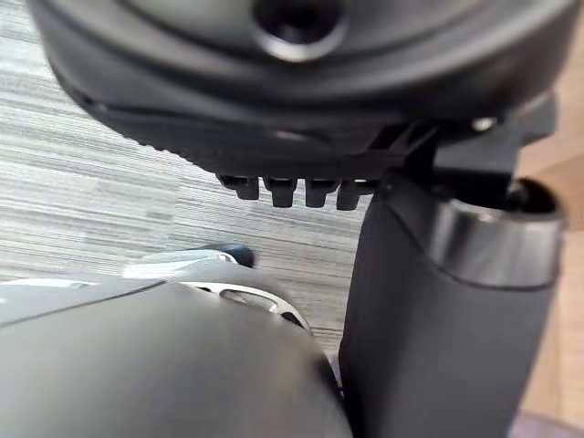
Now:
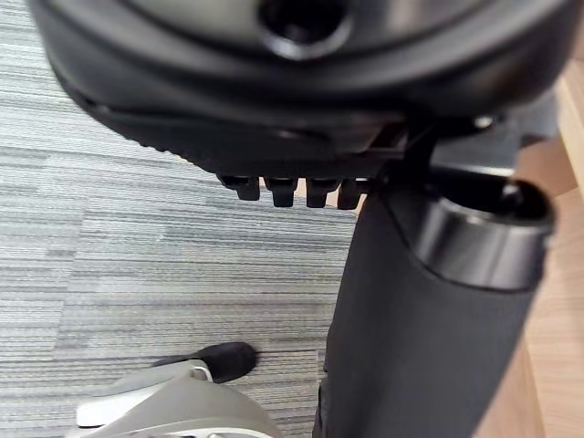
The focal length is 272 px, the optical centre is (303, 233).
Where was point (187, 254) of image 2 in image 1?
[275, 227]
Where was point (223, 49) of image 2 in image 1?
on the gripper
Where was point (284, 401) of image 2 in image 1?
hidden
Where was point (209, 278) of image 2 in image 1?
[293, 252]
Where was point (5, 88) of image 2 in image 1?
hidden
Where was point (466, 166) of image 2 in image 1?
moved
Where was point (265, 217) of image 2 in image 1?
hidden
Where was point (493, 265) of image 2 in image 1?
moved
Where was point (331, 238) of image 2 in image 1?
hidden
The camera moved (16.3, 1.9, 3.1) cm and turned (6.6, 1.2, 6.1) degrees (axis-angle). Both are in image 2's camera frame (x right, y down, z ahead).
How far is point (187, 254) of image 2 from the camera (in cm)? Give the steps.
Same point in image 1: (275, 227)
Lens distortion: small
Corrected for the turn = (275, 227) rotated by (-6.6, -1.2, -6.1) degrees = (270, 262)
Disparity in x = 270 - 187 = 83 px
Pixels from centre = 270 - 303 = -33 px
Depth = (focal length * move right - pixels from centre * move ahead) / disparity = (272 * 16.3 - (-33) * 3.1) / 83 = (4433.6 - (-102.3)) / 83 = 4535.9 / 83 = 54.6 cm
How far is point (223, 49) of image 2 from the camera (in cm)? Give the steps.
Same point in image 1: it moves with the camera, so can't triangulate
Depth ≈ 3.8 cm
